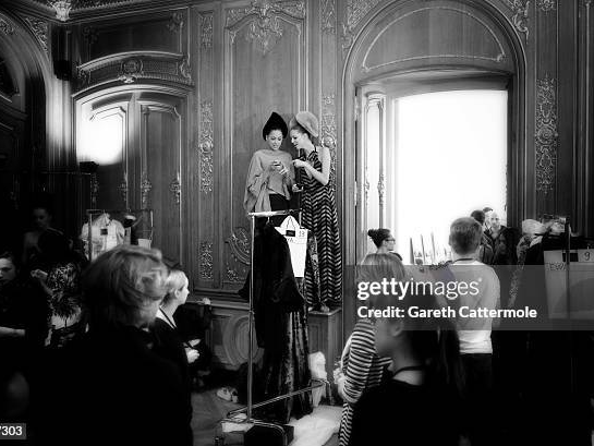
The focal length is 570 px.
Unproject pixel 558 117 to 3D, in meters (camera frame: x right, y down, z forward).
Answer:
(1.70, -0.69, 3.75)

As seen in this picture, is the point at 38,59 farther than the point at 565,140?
Yes

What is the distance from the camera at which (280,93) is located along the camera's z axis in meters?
4.48

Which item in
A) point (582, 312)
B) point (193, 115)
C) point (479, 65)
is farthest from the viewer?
point (193, 115)

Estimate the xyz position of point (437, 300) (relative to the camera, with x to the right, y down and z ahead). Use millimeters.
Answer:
(361, 199, 1475)

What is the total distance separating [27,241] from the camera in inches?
176

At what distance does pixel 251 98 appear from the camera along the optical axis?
181 inches

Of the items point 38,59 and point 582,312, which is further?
point 38,59

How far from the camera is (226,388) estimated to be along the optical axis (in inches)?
162

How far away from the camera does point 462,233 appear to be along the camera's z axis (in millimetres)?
2351

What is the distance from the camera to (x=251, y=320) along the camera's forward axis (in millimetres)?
3358

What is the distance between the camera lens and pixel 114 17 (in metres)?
5.11

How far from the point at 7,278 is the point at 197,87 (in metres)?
2.23

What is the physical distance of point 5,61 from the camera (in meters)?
4.89

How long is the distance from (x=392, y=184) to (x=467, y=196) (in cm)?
59

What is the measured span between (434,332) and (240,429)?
221 cm

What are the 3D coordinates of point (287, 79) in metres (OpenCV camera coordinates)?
(-0.08, -1.13, 4.47)

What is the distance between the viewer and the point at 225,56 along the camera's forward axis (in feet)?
15.4

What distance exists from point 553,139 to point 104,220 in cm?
356

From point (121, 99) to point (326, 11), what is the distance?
2042 mm

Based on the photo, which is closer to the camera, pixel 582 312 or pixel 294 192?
pixel 582 312

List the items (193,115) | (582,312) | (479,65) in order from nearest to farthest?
(582,312) < (479,65) < (193,115)

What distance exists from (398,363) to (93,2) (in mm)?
4905
